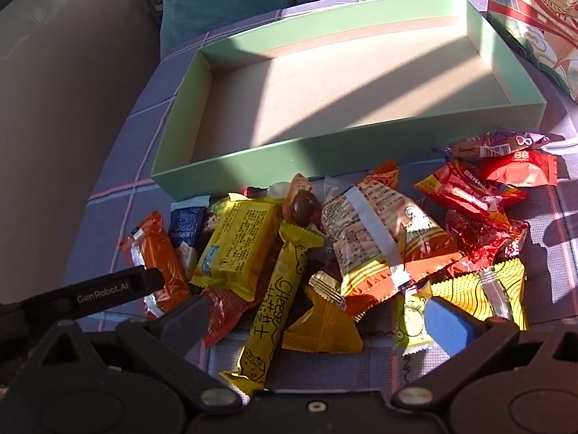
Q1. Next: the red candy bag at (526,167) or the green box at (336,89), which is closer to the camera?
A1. The red candy bag

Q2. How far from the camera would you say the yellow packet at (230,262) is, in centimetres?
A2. Approximately 23.9cm

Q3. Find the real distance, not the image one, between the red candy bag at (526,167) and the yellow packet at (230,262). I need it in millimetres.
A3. Approximately 237mm

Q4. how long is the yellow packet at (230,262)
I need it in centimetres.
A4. Approximately 7.5cm

